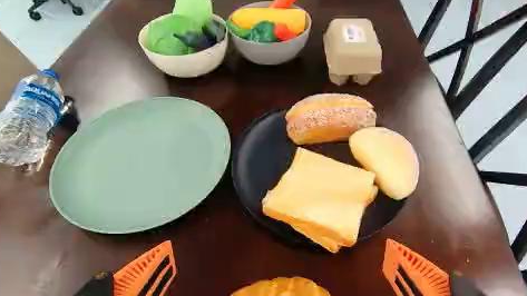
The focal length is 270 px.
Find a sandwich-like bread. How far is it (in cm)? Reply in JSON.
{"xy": [319, 196], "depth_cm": 31.7}
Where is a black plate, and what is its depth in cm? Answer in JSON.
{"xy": [249, 196], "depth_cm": 35.8}
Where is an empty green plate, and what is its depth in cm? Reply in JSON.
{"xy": [142, 167], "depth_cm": 38.9}
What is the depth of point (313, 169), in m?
0.345
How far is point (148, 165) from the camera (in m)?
0.391
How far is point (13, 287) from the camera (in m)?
0.304
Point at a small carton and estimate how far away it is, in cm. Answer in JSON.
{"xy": [352, 48], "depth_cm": 46.4}
